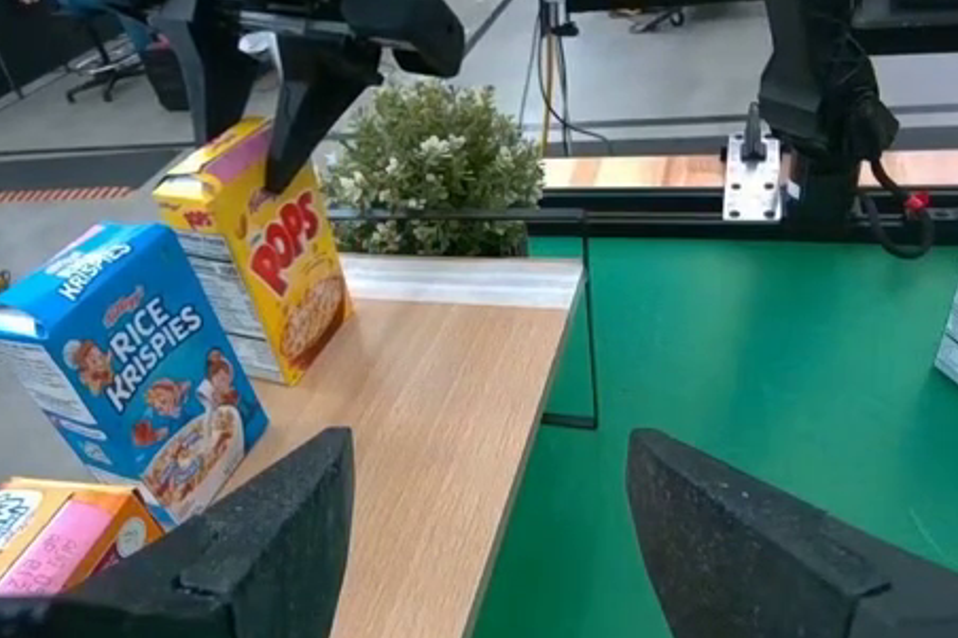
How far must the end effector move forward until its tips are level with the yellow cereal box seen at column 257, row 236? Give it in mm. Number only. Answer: 238
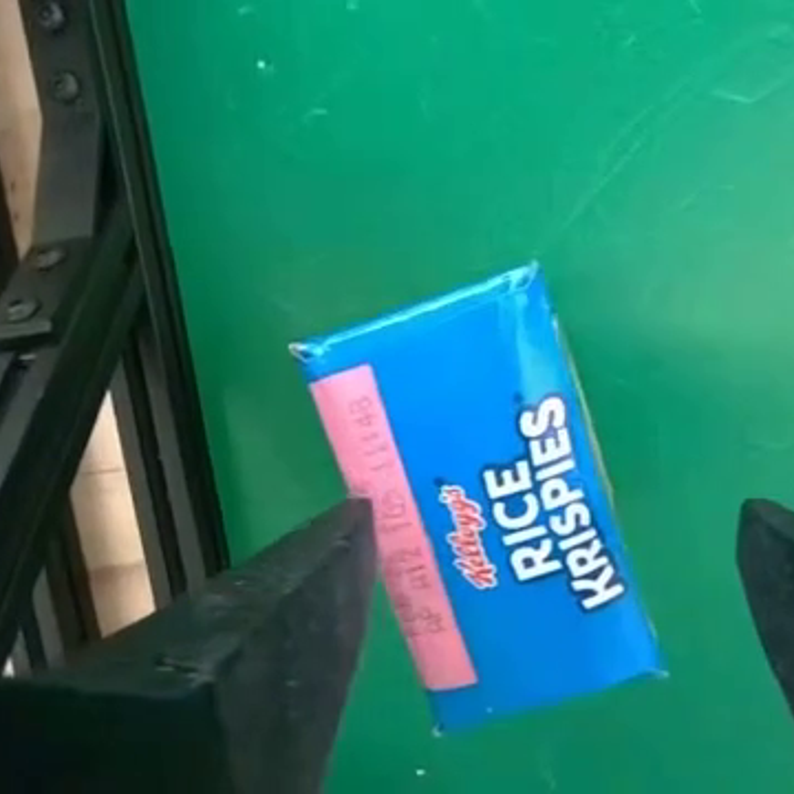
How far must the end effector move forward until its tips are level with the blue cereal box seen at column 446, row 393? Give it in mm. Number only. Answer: 9
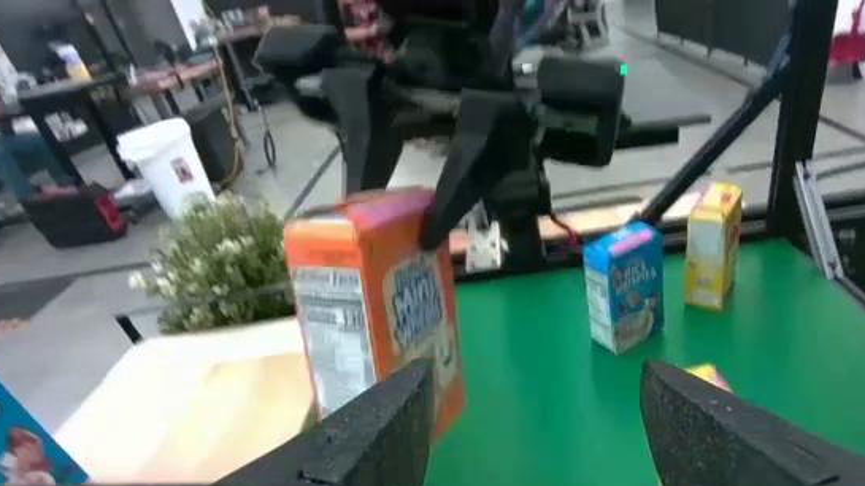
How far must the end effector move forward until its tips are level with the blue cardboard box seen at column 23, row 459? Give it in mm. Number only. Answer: 141
